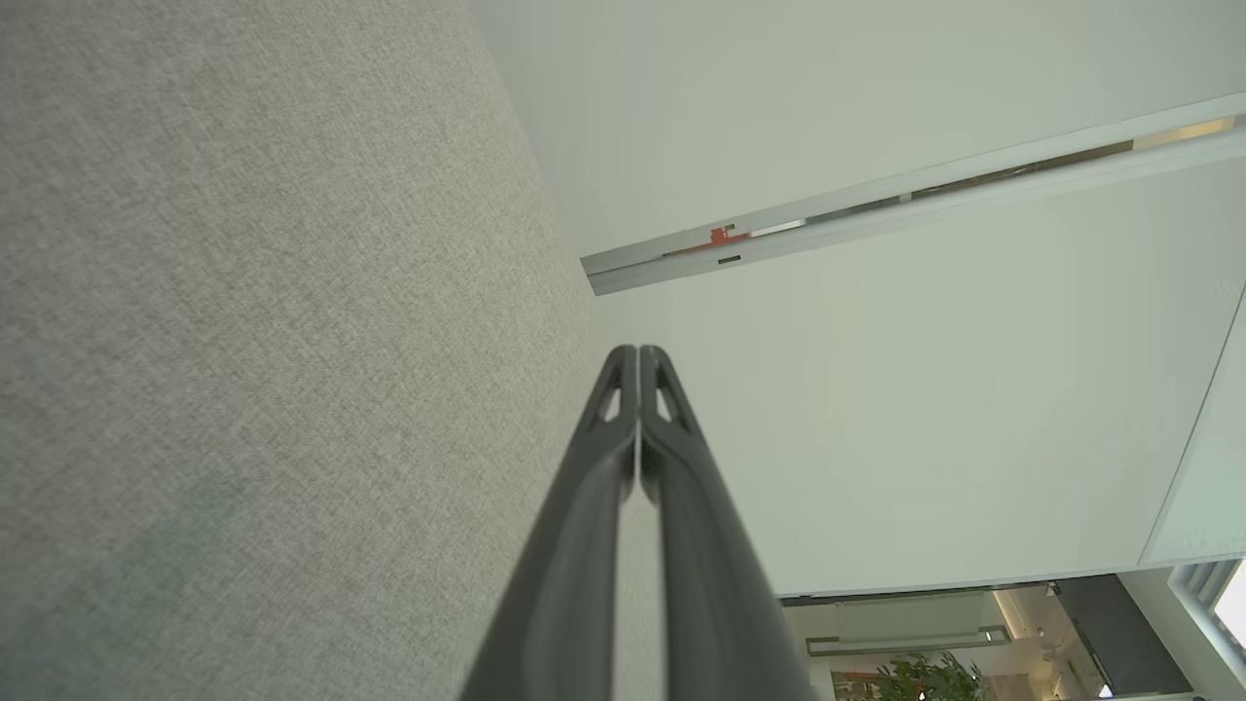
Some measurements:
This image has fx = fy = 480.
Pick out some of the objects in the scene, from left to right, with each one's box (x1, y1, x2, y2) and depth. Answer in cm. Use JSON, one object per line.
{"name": "gray fabric panel", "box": [0, 0, 602, 699], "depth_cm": 15.7}
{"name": "white panel", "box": [473, 0, 1246, 255], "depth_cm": 64.7}
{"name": "white panel", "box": [599, 160, 1246, 594], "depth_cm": 80.1}

